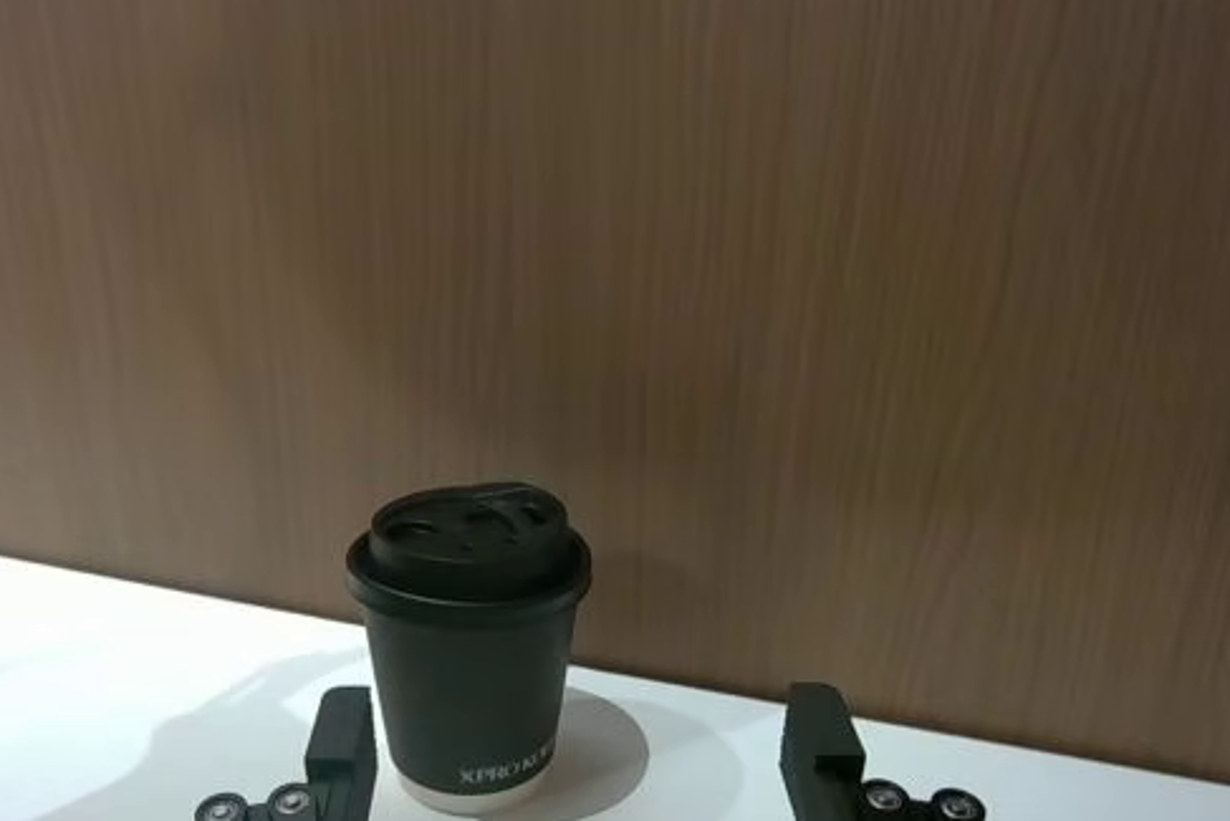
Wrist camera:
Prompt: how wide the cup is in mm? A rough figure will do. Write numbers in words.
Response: seventy-three millimetres

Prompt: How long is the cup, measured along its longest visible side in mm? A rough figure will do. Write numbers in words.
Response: one hundred twenty-one millimetres

